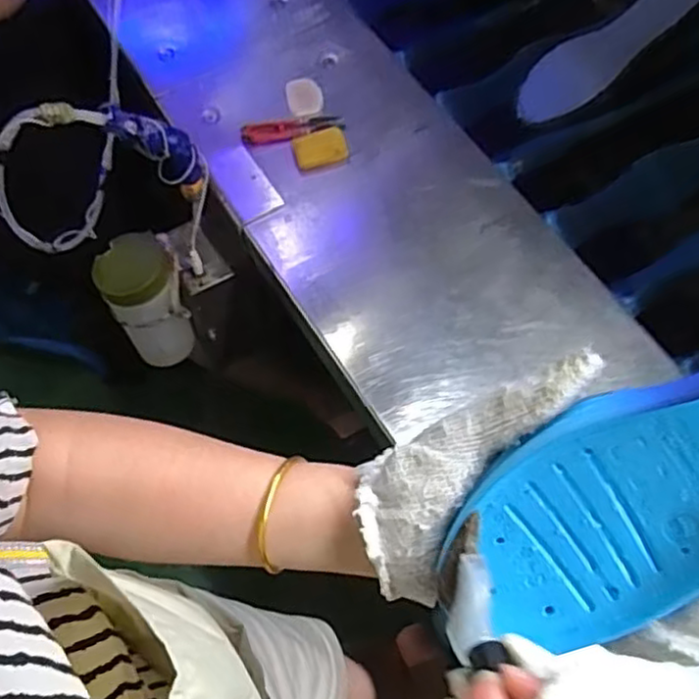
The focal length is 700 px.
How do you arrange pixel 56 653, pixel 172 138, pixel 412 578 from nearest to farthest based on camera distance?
1. pixel 56 653
2. pixel 412 578
3. pixel 172 138

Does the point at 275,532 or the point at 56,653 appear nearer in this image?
the point at 56,653

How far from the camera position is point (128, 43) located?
32.52 inches

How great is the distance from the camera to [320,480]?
0.338m

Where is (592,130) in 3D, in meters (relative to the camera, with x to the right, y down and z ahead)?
(0.253, -0.223, 0.808)

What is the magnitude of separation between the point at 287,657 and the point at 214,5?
719mm

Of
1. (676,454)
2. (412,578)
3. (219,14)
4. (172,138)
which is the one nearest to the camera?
(676,454)

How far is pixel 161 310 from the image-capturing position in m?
0.723

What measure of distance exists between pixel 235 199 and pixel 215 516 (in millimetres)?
428

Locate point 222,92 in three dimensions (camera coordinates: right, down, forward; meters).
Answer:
(-0.137, -0.263, 0.778)

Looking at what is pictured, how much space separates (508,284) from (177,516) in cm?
40.4

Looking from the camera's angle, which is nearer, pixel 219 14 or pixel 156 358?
pixel 156 358

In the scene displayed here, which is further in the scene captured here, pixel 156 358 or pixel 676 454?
pixel 156 358

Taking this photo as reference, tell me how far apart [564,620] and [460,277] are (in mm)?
394

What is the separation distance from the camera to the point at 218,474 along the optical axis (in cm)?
33.9

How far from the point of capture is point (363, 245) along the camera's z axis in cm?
66.9

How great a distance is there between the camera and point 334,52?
2.618 feet

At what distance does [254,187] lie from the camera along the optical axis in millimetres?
705

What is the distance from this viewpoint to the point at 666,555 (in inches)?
11.09

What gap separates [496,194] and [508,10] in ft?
1.112

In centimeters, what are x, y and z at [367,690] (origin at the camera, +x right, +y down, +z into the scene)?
(2.0, 38.2, 73.5)

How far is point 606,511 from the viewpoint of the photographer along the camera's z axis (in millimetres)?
289

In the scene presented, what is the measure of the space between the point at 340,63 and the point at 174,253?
26.8 cm
